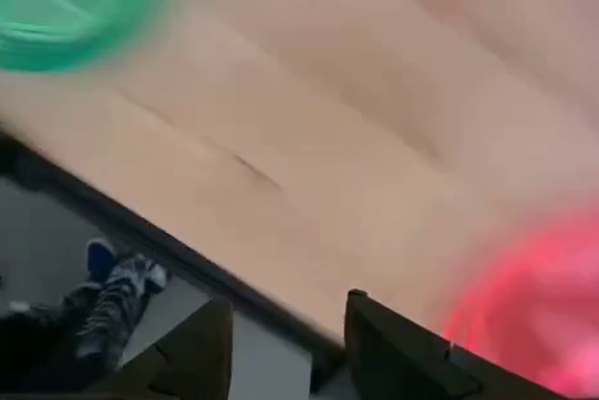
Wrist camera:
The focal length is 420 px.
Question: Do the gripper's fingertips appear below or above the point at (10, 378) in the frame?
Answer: above

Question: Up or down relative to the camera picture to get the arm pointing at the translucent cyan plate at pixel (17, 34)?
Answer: up

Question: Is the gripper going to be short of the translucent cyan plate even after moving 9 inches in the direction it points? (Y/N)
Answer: N

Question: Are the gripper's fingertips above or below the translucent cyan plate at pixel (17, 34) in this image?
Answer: below

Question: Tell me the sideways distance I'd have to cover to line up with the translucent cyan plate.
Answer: 5.0 inches left

